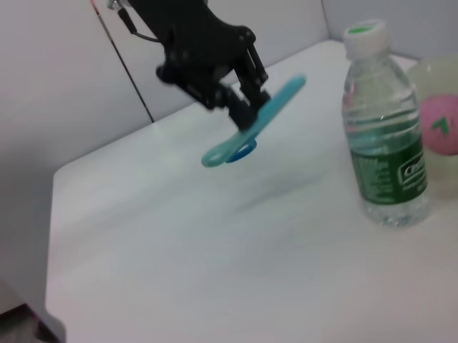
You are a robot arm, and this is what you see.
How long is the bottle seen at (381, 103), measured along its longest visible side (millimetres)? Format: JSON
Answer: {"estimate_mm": 181}
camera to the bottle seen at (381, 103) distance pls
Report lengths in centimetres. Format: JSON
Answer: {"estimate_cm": 34.0}
